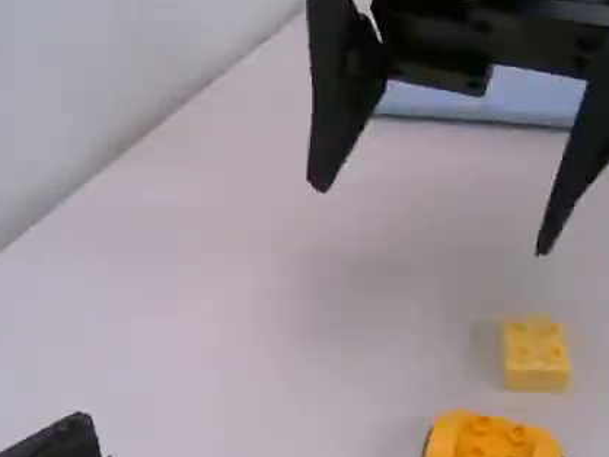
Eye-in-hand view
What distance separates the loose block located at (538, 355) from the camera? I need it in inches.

11.6 in

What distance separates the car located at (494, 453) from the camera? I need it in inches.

9.8 in

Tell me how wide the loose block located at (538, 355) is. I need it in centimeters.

3.3 cm

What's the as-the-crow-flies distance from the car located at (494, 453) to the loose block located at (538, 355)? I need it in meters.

0.066 m

